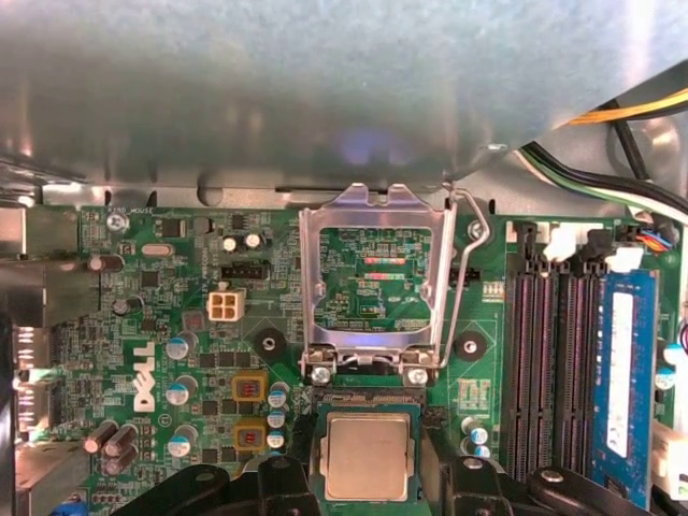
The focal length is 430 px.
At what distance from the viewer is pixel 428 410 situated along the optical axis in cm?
15.4

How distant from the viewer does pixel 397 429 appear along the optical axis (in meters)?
0.148

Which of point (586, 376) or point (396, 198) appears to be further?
point (586, 376)

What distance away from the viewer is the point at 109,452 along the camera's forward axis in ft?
0.480

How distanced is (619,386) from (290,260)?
0.394 feet

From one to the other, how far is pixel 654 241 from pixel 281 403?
0.467 ft

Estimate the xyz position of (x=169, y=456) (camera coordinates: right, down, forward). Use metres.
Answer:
(-0.065, 0.072, 0.158)

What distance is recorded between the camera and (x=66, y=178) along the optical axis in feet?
0.493

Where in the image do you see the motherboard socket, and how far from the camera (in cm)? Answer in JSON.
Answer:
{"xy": [316, 430], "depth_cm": 14.7}

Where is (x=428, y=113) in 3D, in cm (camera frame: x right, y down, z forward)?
(1.4, -2.4, 6.8)

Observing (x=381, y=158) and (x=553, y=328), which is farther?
(x=553, y=328)

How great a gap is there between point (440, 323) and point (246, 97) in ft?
0.341

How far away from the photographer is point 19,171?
131mm

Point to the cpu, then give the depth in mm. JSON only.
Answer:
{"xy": [369, 455], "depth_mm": 148}

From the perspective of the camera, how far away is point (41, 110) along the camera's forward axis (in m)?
0.072

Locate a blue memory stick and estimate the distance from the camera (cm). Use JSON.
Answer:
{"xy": [622, 376], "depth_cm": 13.9}

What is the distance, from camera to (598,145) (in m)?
0.168

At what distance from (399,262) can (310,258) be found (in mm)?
37

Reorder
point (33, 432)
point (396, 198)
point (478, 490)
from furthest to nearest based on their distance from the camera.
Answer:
point (33, 432), point (396, 198), point (478, 490)

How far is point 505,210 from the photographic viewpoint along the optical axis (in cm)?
16.7
